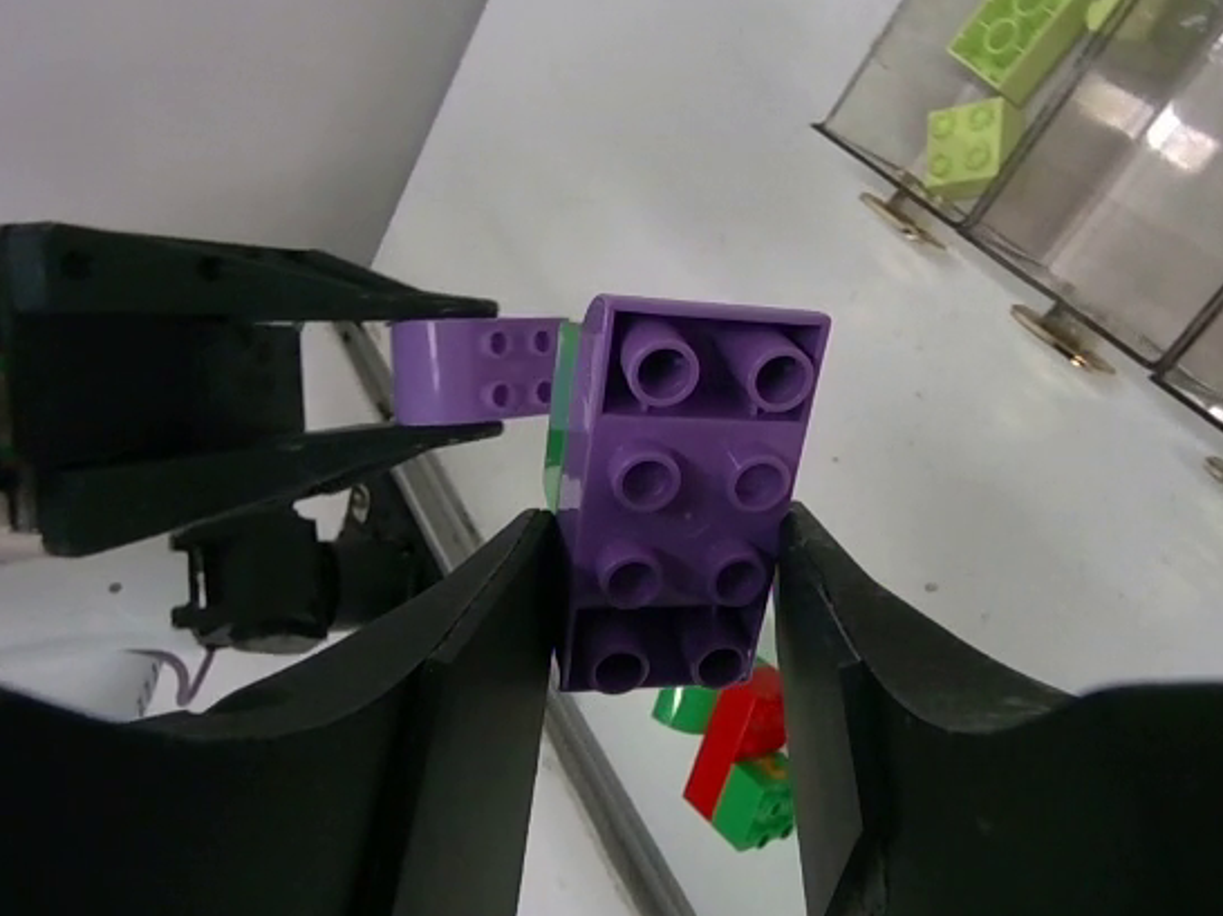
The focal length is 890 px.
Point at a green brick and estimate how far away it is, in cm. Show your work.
Position in the image: (755, 800)
Endpoints: (746, 759), (758, 848)
Span in the image = sqrt((758 - 746)^2 + (848 - 759)^2) = 90 px
Real span ≈ 3.7 cm
Depth = focal length * real span / span in the image = 890 * 3.7 / 90 = 36.6 cm
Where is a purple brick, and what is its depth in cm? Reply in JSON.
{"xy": [691, 402], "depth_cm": 12.5}
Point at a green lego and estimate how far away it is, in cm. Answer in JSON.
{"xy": [1024, 23], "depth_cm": 33.3}
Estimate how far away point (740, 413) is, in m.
0.12
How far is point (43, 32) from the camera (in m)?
0.58
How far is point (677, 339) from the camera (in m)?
0.12
